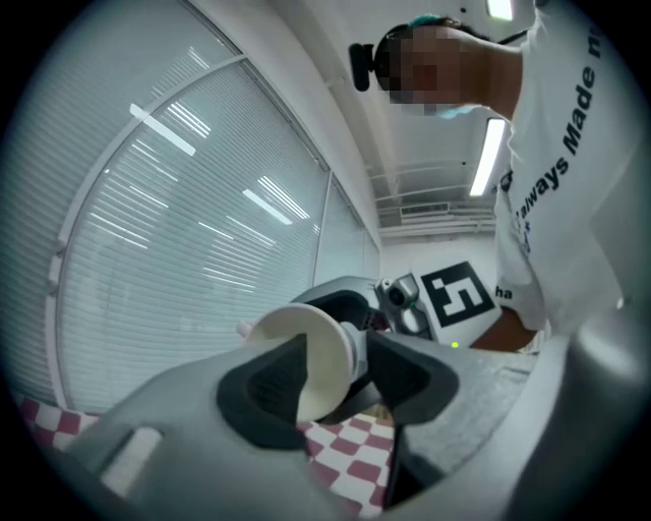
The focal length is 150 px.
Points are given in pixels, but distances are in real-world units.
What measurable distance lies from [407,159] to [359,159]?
0.83 meters

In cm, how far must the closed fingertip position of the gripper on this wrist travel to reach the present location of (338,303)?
6.0

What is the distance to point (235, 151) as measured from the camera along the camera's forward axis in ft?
1.83

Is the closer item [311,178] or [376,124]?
[311,178]

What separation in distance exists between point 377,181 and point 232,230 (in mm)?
2955

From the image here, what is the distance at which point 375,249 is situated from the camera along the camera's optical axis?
9.645 ft

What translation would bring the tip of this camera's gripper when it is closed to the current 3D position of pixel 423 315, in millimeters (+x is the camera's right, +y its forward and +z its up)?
(74, 11, 1)

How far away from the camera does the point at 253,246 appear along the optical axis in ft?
2.22

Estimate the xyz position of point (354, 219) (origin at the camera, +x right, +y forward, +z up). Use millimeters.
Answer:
(291, 1960, 506)

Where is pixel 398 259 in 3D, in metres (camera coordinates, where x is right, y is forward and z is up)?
(1.465, 3.253, -0.048)

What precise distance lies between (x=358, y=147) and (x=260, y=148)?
2.17 metres

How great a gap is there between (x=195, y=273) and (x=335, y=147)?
177.7 cm

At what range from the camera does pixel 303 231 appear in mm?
1024

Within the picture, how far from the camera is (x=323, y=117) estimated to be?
1.31 metres

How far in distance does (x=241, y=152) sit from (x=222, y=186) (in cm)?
22.3

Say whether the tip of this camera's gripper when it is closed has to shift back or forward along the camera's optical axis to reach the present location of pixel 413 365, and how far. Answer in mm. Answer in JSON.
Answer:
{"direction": "back", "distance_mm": 49}

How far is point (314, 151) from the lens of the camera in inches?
46.36

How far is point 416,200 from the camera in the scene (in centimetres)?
296.5

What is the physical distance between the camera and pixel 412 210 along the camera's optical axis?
10.165ft

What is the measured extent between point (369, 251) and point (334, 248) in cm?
126.4

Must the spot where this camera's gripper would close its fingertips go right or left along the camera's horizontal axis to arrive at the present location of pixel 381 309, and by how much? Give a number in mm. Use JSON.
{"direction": "right", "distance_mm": 41}

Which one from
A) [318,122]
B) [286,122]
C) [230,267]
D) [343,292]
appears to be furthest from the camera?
[318,122]

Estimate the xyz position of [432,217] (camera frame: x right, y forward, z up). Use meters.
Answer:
(2.103, 2.824, 0.851)

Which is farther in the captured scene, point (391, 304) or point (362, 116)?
point (362, 116)

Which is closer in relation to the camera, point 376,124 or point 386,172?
point 376,124

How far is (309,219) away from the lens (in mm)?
1091

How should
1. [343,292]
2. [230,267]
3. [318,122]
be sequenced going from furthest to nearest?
[318,122]
[230,267]
[343,292]
